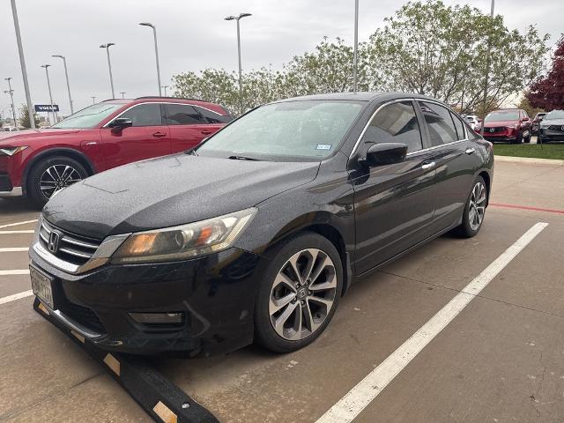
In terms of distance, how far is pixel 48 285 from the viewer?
7.85 ft

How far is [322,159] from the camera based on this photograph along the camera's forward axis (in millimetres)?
2936

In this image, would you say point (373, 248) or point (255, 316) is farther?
point (373, 248)

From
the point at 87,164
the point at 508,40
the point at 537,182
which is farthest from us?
the point at 508,40

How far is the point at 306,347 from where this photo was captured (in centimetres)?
271

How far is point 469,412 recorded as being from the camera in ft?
6.97

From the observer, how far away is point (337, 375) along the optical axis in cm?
243

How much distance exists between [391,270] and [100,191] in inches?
98.7

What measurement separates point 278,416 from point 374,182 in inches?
65.0

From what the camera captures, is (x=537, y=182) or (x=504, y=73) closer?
(x=537, y=182)

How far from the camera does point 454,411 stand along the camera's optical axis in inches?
84.1

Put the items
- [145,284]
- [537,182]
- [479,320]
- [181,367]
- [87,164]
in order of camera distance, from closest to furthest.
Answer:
1. [145,284]
2. [181,367]
3. [479,320]
4. [87,164]
5. [537,182]

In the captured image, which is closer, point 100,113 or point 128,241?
point 128,241

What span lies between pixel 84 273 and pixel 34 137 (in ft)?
17.0

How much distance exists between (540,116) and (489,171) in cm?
2459

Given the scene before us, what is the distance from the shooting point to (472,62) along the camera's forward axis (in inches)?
717

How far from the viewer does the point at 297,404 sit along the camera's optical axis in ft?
7.23

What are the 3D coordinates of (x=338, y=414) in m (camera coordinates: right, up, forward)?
(0.27, -0.95, 2.13)

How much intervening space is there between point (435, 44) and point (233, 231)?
63.5 feet

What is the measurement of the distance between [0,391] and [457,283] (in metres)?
3.21

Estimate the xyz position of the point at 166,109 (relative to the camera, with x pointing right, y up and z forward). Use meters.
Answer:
(-2.00, 1.75, 7.82)

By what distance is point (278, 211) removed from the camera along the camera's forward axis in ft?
8.00

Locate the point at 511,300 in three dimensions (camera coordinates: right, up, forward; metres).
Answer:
(1.69, -0.66, 3.35)
